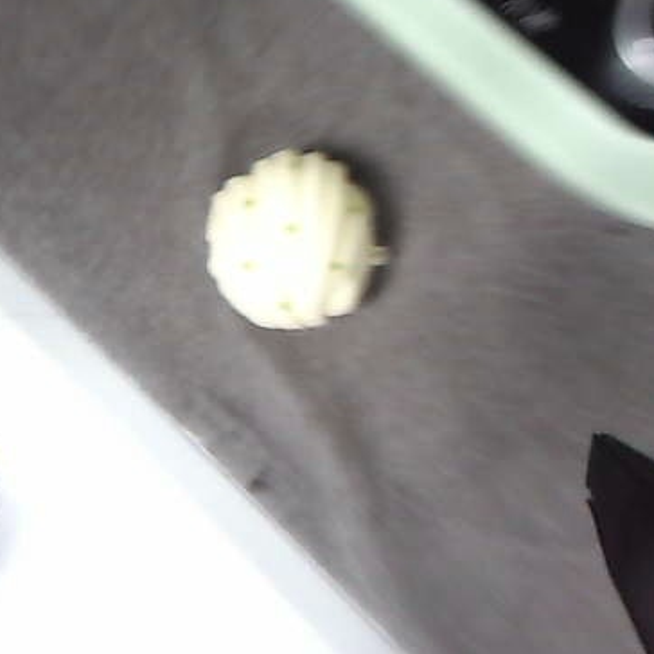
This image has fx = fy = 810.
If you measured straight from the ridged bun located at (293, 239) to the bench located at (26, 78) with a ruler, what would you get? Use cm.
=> Looks like 12.4 cm.
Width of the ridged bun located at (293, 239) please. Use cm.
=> Maybe 5.6 cm.
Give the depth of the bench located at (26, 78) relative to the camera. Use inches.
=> About 11.6 in from the camera.
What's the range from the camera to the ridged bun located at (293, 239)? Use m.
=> 0.247 m, roughly.
